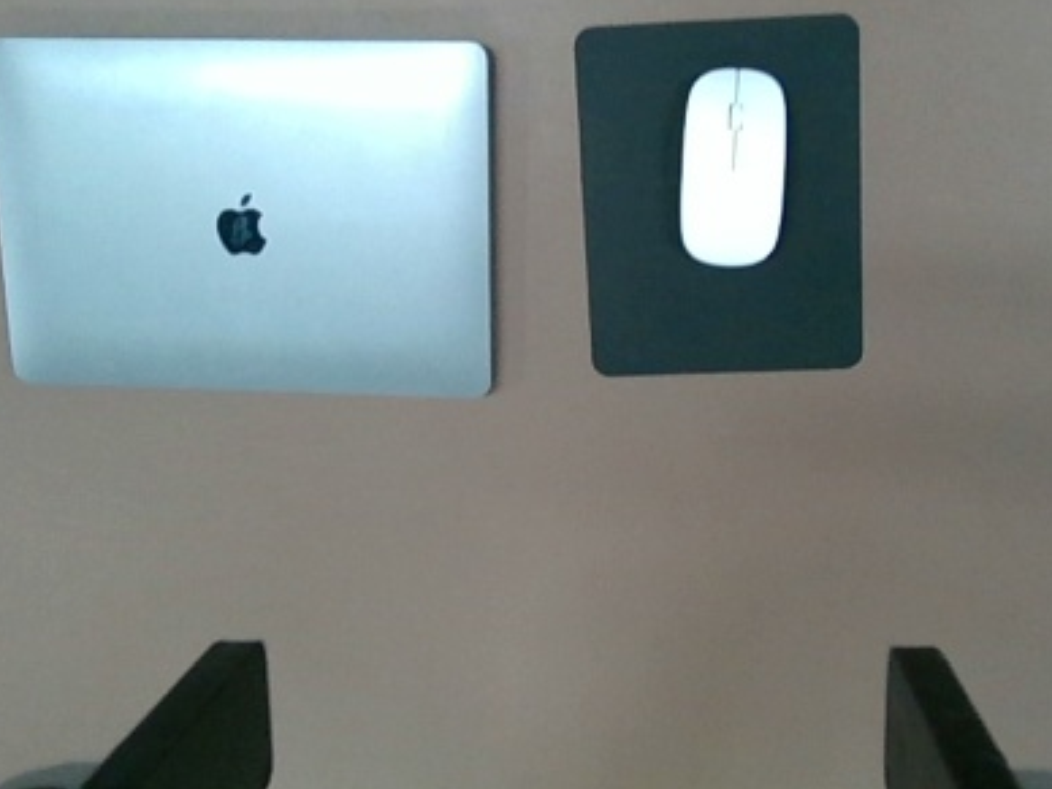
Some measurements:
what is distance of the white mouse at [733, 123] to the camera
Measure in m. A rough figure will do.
0.60 meters
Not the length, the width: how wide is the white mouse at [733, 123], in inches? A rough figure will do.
2 inches
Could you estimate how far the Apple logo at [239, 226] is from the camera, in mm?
628 millimeters
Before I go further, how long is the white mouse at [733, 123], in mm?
114 millimeters
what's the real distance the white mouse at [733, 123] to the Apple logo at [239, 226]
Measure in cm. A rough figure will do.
30 centimeters
